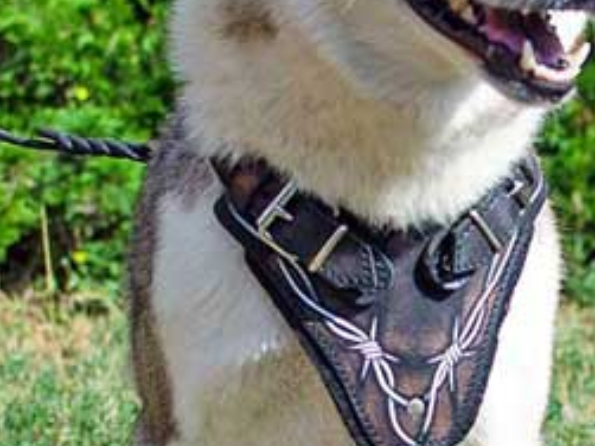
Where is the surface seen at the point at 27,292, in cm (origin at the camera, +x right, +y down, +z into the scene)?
(-82, 21, 574)

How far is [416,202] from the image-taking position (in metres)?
2.70

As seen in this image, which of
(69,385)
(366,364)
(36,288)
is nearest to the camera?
(366,364)

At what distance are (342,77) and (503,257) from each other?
358 mm

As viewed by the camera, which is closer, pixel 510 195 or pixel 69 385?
pixel 510 195

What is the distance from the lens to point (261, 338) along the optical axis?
2637 millimetres

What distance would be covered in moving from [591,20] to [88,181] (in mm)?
3210

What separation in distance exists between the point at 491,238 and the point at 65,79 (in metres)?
3.25

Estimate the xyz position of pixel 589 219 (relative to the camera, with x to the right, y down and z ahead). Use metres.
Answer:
(0.95, -0.01, 6.09)

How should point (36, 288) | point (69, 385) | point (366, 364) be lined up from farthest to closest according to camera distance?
point (36, 288), point (69, 385), point (366, 364)

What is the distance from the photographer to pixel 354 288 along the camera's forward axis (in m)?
2.64

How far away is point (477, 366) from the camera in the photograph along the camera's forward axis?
105 inches

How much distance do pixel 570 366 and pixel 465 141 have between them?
2.45 meters

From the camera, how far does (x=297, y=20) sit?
263 cm

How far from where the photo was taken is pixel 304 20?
262 cm

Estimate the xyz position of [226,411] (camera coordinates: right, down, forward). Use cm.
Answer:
(-10, 27, 267)

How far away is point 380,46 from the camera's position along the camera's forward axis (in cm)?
260

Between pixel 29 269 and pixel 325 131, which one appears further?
pixel 29 269

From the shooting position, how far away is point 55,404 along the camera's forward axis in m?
4.55

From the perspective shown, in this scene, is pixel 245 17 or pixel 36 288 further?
pixel 36 288

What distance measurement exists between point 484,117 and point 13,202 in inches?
119

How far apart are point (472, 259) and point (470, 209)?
0.25ft

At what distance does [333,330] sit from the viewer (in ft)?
8.57
